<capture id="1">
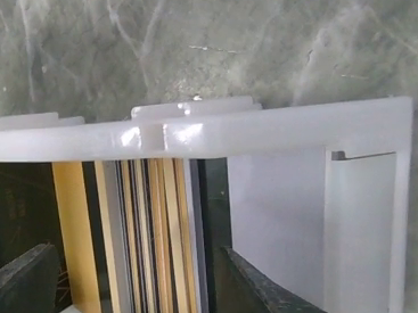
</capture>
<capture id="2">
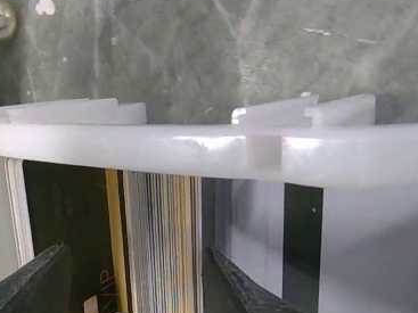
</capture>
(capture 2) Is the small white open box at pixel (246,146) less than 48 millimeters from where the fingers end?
no
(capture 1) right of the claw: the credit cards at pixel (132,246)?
no
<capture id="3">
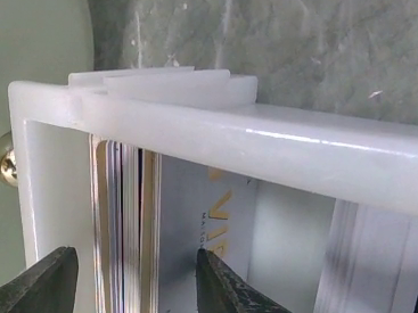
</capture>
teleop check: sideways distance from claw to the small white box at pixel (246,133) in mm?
right by 16 millimeters
